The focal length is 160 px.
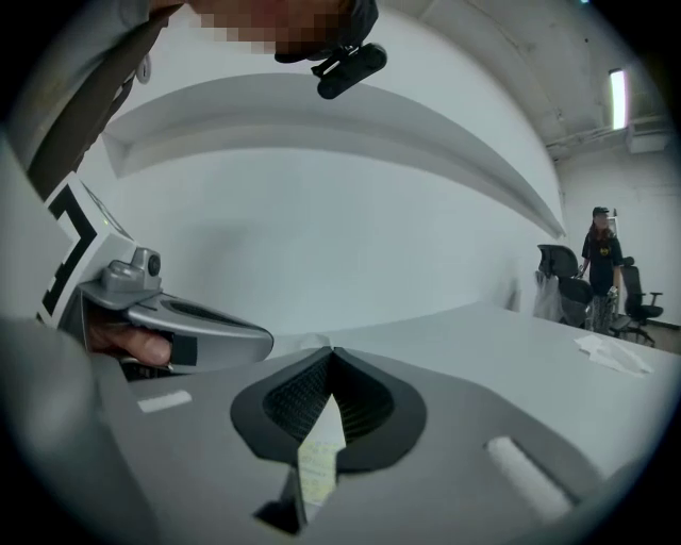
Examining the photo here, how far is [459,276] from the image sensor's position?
24.42 inches

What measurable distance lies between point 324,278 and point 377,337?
0.240 metres

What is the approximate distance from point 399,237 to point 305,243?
313 millimetres

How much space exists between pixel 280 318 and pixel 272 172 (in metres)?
0.433

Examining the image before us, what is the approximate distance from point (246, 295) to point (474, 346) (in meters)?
0.659

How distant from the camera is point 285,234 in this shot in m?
0.437

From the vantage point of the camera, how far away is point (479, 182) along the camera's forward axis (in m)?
0.637

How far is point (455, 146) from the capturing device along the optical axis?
51.4 centimetres

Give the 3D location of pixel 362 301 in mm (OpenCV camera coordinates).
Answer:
(72, 104, 509)

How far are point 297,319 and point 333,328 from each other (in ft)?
0.383

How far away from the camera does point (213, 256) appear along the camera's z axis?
0.390m

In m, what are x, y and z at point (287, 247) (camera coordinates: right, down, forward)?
(-0.148, -0.063, 0.442)

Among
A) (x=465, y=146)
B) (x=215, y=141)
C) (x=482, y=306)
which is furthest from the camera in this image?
(x=482, y=306)

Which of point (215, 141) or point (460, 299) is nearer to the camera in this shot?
point (215, 141)

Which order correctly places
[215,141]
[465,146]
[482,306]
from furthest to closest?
[482,306] > [465,146] > [215,141]

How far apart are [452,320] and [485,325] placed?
122mm

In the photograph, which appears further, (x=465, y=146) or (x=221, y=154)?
(x=465, y=146)

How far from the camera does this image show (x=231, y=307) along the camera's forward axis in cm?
41.3

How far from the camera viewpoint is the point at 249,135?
378 millimetres

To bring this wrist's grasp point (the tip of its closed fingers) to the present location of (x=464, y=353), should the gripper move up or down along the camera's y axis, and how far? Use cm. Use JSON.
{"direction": "down", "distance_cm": 16.4}

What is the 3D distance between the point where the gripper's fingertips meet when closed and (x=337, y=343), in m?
0.363

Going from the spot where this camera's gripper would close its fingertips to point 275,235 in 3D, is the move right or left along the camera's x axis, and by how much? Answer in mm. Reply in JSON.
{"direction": "left", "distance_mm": 176}

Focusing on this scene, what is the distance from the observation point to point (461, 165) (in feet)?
1.949

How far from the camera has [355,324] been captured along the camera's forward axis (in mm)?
509

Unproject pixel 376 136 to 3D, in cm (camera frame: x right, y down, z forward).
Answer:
(13.1, -48.3, 47.9)

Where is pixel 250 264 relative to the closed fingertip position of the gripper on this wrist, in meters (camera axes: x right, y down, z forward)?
(-0.246, -0.067, 0.313)
